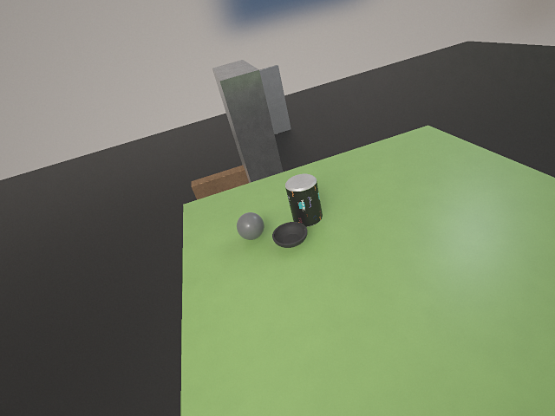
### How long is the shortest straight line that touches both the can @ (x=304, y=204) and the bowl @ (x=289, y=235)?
0.007 meters.

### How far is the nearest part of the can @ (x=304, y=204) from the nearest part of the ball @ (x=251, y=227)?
0.072 meters.

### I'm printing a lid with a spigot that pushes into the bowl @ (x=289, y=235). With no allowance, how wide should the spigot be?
0.073 meters.

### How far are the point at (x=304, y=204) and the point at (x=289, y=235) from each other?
0.086 meters.

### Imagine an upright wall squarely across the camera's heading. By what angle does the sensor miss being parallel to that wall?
33°.

